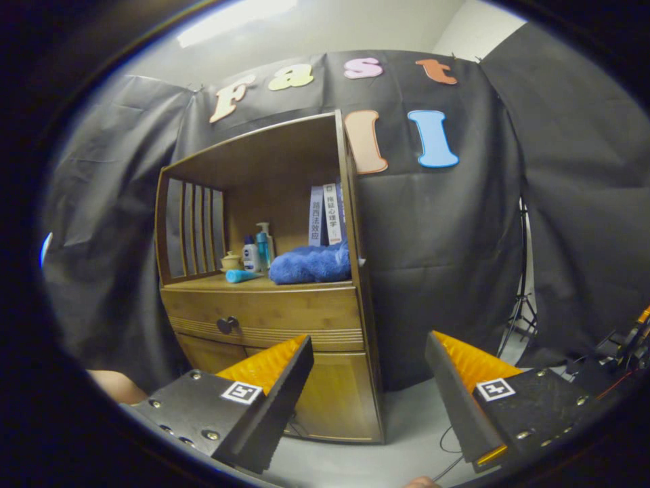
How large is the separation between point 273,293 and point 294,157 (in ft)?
1.50

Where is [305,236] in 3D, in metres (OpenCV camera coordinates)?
(-0.073, -0.032, 0.793)

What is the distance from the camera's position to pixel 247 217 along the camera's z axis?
2.769 feet

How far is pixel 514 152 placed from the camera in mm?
617

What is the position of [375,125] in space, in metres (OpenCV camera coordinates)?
(0.167, -0.530, 0.732)

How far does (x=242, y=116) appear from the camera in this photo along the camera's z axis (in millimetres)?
836

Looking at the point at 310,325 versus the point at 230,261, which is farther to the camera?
the point at 230,261

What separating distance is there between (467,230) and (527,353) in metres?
0.81

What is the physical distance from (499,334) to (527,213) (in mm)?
668

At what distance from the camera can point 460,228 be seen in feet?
2.20

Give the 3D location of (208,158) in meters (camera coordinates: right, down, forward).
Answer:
(-0.346, -0.274, 0.522)

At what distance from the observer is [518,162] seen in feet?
2.02

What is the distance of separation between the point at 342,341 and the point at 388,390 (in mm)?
694

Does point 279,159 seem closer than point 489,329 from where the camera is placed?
Yes

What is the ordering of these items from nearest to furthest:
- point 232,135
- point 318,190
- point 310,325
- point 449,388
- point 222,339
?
point 449,388, point 310,325, point 222,339, point 318,190, point 232,135

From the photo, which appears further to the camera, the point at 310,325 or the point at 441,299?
the point at 441,299

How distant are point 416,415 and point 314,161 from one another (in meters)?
1.14

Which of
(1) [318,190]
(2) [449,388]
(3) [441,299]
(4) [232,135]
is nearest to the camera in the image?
(2) [449,388]

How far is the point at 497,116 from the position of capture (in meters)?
0.62

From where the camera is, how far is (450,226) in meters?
0.68

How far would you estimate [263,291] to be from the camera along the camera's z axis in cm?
41.5

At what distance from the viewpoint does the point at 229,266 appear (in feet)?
2.44

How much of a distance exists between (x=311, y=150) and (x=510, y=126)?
932mm
